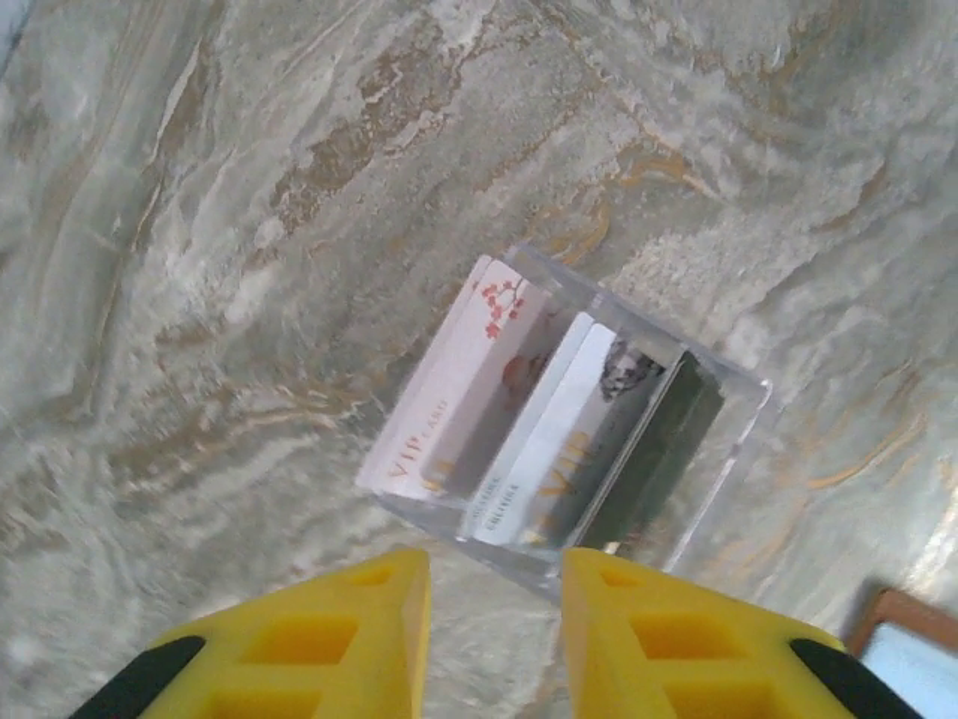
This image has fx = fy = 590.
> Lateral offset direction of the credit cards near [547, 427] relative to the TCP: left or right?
right
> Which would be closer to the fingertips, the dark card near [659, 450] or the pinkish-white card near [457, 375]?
the pinkish-white card
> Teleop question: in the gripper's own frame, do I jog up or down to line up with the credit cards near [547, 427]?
down
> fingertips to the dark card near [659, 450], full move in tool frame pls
right: 60 mm, down: 49 mm and forward: 110 mm
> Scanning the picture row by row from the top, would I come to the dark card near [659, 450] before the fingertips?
yes
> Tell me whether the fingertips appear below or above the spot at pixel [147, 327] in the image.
below
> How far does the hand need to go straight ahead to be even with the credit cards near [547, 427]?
104 mm
